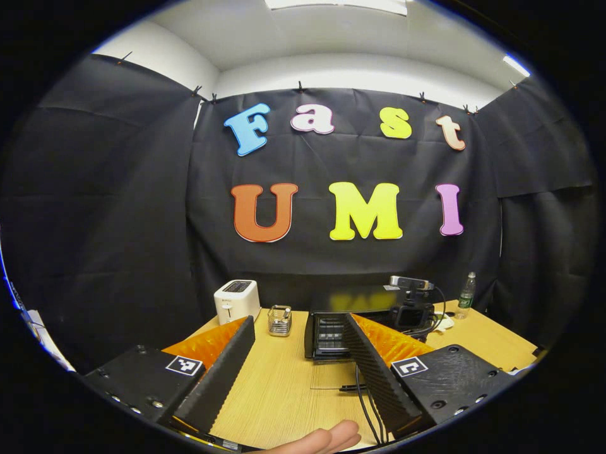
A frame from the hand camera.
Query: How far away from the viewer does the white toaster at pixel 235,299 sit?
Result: roughly 55.1 centimetres
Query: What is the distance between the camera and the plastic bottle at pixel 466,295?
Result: roughly 50.5 centimetres
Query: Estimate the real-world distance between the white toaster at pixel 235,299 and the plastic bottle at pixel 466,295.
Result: roughly 79.5 centimetres
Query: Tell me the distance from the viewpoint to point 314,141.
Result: roughly 88.1 centimetres
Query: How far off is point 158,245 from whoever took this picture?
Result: roughly 65.6 centimetres
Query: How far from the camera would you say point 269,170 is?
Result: roughly 89.0 centimetres
